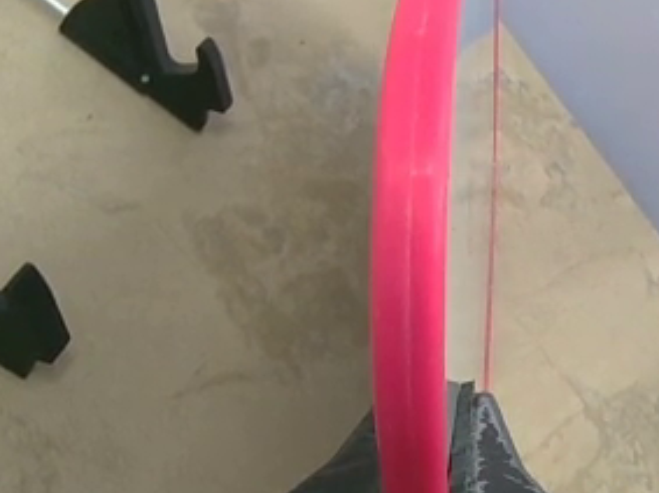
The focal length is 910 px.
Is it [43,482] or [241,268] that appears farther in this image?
[241,268]

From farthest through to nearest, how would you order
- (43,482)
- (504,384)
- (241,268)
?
1. (504,384)
2. (241,268)
3. (43,482)

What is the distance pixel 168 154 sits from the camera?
40.8 cm

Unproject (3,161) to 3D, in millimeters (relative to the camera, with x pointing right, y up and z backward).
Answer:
(-117, 31, -358)

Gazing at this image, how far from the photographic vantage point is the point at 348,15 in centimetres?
56.0

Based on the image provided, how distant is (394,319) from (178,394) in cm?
27.1

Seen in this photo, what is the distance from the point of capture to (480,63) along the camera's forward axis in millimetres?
620

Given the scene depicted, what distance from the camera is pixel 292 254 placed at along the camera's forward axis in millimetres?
418

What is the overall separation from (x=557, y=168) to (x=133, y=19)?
0.327m

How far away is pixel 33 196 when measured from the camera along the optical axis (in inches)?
14.03

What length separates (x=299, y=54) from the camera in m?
0.507

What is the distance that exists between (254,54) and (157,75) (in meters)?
0.085

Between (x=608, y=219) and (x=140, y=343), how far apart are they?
1.271 ft

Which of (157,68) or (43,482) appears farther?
(157,68)

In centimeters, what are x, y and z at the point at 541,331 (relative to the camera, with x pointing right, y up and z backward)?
(11.9, -4.8, -50.1)

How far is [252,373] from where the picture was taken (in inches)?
14.50

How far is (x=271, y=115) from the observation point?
46.4cm

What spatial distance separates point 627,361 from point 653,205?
20.4 centimetres

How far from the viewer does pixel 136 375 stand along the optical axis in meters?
0.338

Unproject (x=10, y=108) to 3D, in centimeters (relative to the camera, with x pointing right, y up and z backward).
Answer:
(-11.9, 5.3, -37.2)

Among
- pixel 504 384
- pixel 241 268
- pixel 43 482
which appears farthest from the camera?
pixel 504 384
